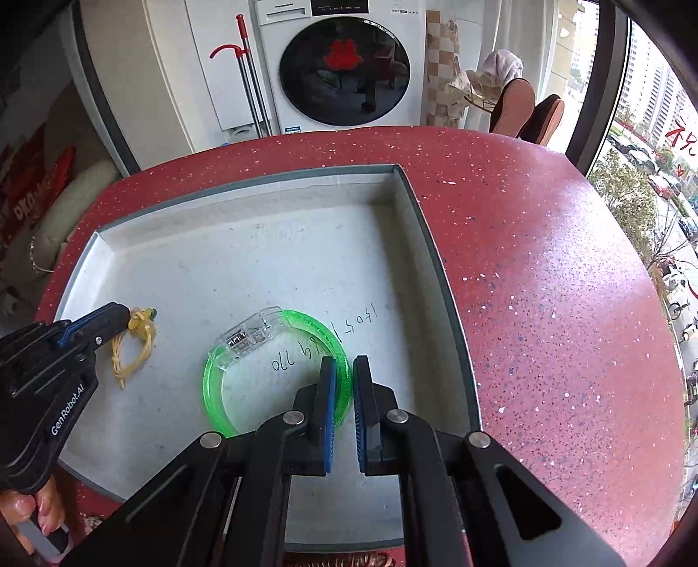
I need to know if the grey tray near (x=441, y=271) is closer than 10 inches to the camera.
yes
I need to know if the red bench near (x=545, y=305) is closer than 2.9 inches to the camera.
no
I need to know if the spot at pixel (x=360, y=236) is closer than 3 inches to the camera.
no
I need to know if the spot at pixel (x=234, y=419) is closer than 10 inches to the camera.
yes
I need to know if the spot at pixel (x=317, y=507) is closer than 3 inches to the camera.
no
I need to know if the spot at pixel (x=412, y=208) is closer than 2.7 inches to the camera.
no
